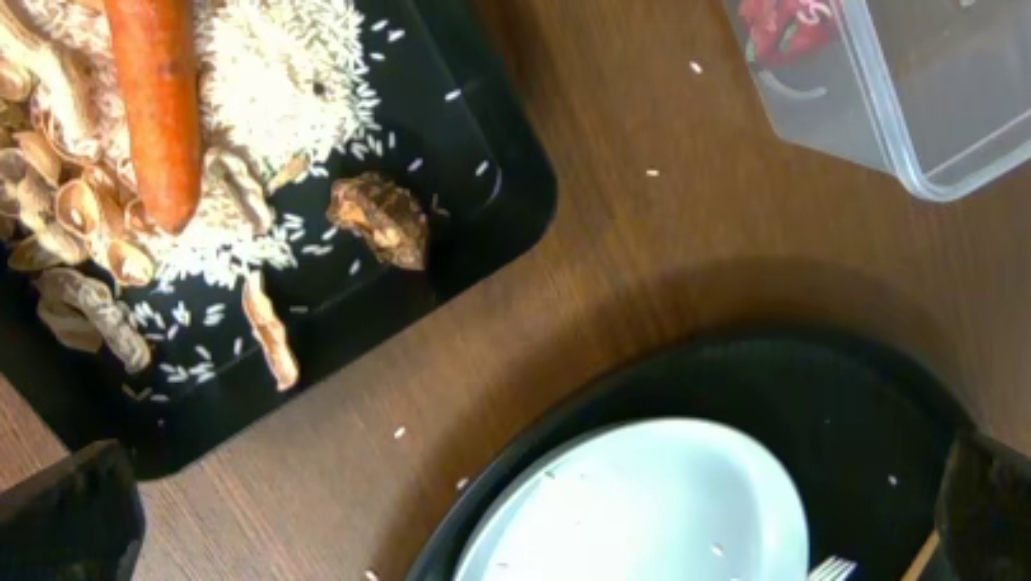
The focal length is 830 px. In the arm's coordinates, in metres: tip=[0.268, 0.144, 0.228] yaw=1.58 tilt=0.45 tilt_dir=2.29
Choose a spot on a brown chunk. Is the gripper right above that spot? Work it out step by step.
Brown chunk: at (378, 212)
Going straight down, the gripper lands at: (330, 181)
Offset right in the picture ≈ 0.016 m
Offset up in the picture ≈ -0.010 m
Picture right, in the arm's axes = (cos(yaw), sin(yaw)) = (cos(1.58), sin(1.58)) = (-0.009, 1.000)
Picture up, in the arm's axes = (-sin(yaw), cos(yaw)) = (-1.000, -0.009)
Move = offset right * picture right + offset up * picture up = 0.016 * (-0.009, 1.000) + (-0.010) * (-1.000, -0.009) = (0.010, 0.016) m
New position = tip + move = (0.268, 0.144) + (0.010, 0.016) = (0.278, 0.160) m
Distance to move = sqrt(0.010^2 + 0.016^2) = 0.019 m
Lined up (within 0.02 m)? 0.019 < 0.02, so yes
